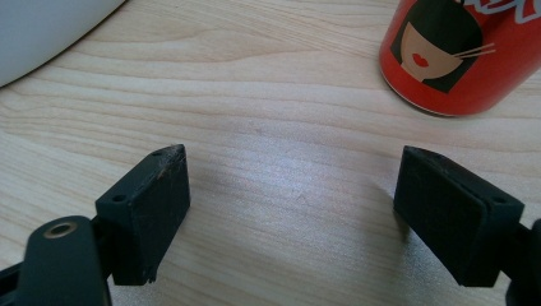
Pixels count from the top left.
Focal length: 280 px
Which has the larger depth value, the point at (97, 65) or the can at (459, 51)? The point at (97, 65)
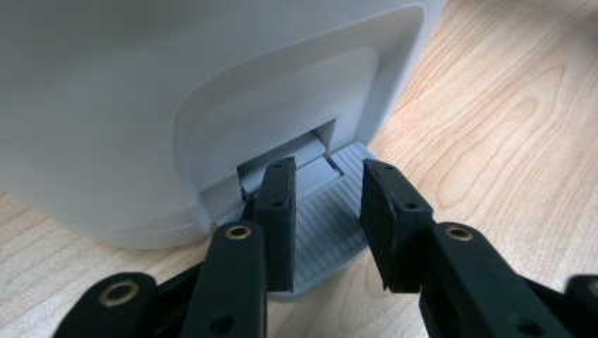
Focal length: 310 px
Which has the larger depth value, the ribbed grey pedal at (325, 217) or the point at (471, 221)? The point at (471, 221)
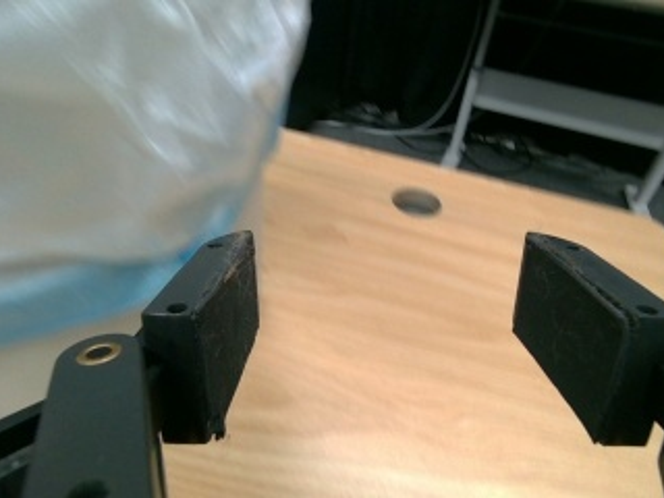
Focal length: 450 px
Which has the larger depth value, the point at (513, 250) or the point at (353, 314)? The point at (513, 250)
